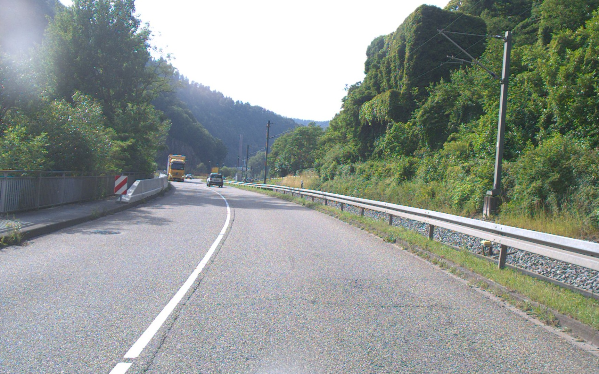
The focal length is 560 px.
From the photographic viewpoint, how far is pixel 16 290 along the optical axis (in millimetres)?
7146

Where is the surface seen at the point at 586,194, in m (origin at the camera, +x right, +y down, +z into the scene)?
(9.45, 0.22, 18.44)

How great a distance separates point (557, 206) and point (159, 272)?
15.7 m

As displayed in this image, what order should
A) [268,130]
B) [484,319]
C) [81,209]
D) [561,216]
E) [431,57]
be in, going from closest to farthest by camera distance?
[484,319] < [561,216] < [81,209] < [431,57] < [268,130]

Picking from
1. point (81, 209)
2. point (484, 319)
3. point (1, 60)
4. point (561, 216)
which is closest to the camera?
point (484, 319)

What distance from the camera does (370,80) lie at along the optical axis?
61.9m

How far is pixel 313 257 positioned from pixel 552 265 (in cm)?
434

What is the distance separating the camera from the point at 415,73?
1944 inches

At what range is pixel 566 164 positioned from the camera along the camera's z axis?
63.8 feet

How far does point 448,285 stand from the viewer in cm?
833

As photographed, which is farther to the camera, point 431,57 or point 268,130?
point 268,130

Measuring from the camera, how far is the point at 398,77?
51920mm

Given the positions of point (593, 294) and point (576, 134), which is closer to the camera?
point (593, 294)

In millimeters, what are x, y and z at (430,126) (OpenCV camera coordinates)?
(9175, -4067, 39179)

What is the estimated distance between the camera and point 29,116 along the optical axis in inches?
857

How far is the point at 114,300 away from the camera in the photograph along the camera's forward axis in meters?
6.85

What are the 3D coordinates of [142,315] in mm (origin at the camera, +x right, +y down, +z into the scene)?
(-1712, 1330, 6141)

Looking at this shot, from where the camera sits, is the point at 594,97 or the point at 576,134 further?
the point at 576,134

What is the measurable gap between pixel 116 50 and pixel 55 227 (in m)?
29.7

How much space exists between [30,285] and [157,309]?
7.58 feet

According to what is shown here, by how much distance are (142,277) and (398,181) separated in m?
29.7

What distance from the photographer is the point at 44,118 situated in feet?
68.7

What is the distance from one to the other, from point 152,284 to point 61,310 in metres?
1.76
